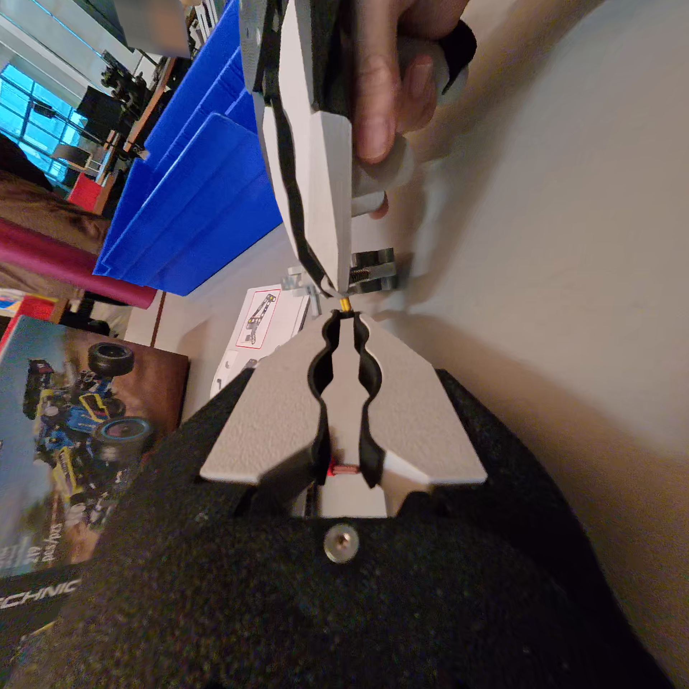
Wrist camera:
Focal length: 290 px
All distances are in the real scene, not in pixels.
Operator: Distance, the point at (221, 184) to the point at (99, 172)? Reply in plain English.
Robot: Straight line: 543.7 centimetres.
Operator: What is the Euclidean distance between the point at (525, 276) and the point at (60, 396)? Reply in plain English.
Robot: Estimated: 35.4 centimetres.
Operator: The point at (60, 396) or the point at (584, 506): which one is farther away from the camera? Reply in plain English.
Robot: The point at (60, 396) is farther.
Operator: So which is further, the point at (654, 643) or the point at (221, 184)? Reply in plain English.
Robot: I'd go with the point at (221, 184).
